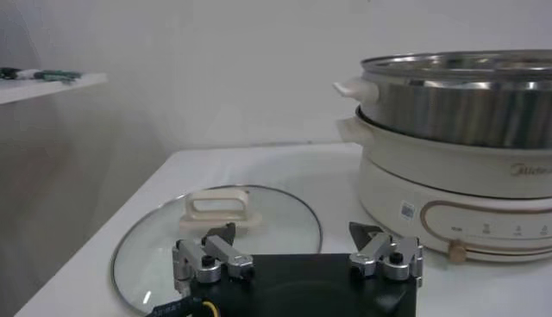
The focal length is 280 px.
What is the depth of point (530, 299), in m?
0.287
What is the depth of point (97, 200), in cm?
80.5
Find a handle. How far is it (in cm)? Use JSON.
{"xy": [225, 194], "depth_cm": 39.0}
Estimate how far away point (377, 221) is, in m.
0.417
